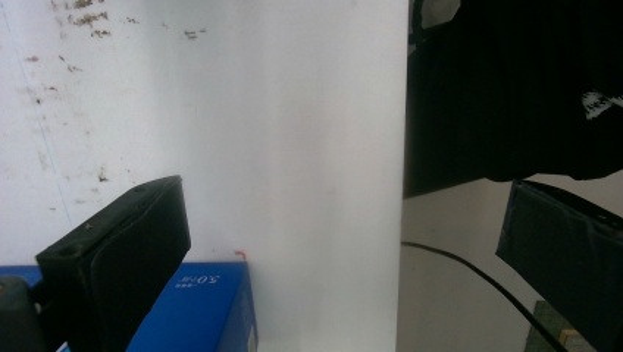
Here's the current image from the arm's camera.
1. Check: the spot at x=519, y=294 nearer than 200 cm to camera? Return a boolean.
True
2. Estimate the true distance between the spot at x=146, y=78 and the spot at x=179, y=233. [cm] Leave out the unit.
20.6
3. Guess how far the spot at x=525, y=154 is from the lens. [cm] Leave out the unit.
37.2
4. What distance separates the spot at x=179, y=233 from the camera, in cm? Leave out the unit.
8.9
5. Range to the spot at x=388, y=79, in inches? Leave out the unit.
9.8
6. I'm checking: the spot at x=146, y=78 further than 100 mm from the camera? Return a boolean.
True
